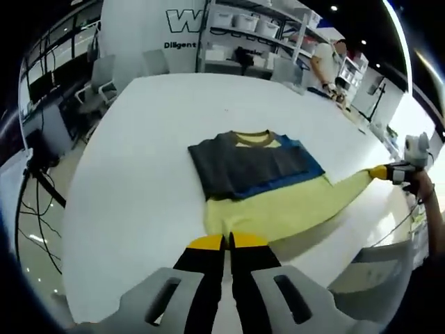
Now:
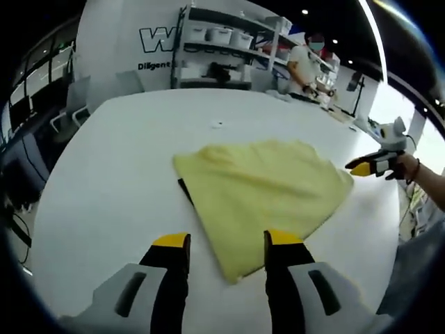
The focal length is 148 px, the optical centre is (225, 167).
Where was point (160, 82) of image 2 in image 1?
[185, 61]
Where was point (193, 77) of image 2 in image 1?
[218, 59]
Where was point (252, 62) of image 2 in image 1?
[278, 50]
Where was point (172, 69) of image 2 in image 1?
[198, 50]
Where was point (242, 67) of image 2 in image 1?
[266, 54]
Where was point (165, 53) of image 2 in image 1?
[191, 34]
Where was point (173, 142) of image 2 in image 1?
[189, 123]
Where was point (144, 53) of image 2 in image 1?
[170, 33]
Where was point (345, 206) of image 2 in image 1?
[311, 190]
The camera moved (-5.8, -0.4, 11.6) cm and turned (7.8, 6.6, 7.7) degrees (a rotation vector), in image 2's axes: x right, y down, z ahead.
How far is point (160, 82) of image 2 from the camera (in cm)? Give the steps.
Match in image 1: (185, 61)
Lens distortion: too large to triangulate
Depth ~ 193.6 cm
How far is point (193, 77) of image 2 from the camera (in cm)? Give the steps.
Match in image 1: (218, 59)
Lens distortion: too large to triangulate
Depth ~ 168.1 cm
